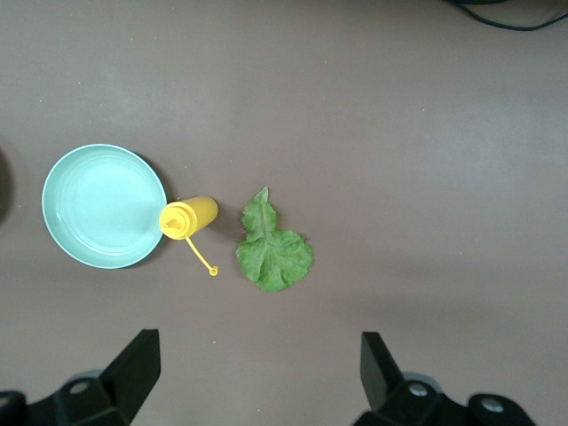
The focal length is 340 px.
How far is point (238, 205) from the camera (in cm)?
56.2
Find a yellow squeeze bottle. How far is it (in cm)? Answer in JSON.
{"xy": [182, 217], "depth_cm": 41.3}
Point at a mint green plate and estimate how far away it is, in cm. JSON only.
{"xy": [103, 199], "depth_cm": 55.6}
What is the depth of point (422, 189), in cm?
55.5
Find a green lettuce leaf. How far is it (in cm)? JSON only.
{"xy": [275, 257], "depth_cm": 56.1}
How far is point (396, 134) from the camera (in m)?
0.543
